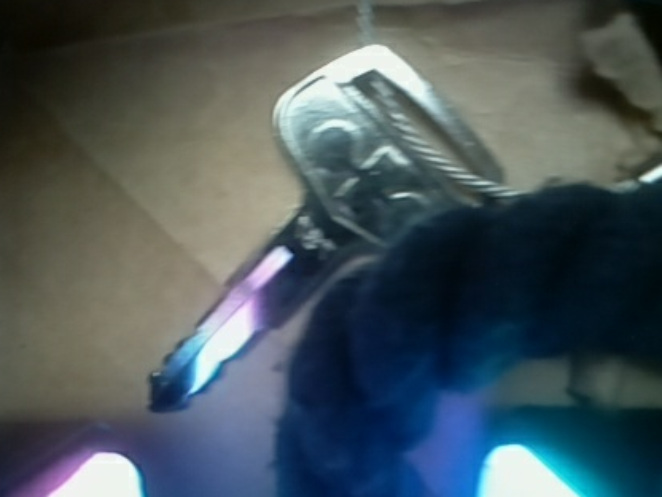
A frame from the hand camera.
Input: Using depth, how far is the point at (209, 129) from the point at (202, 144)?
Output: 0.2 cm
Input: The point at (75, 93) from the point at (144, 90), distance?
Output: 1.1 cm
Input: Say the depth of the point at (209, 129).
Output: 6.3 cm
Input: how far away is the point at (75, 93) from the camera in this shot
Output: 6.8 cm
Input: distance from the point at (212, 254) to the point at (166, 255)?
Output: 0.6 cm
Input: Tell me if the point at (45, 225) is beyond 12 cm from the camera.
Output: No
